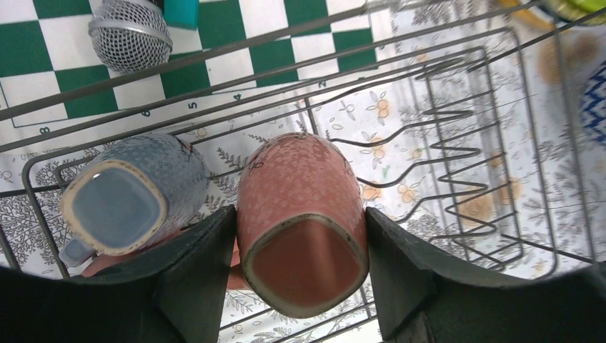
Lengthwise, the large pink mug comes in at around 87 mm.
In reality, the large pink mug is 52 mm wide.
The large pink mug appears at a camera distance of 110 mm.
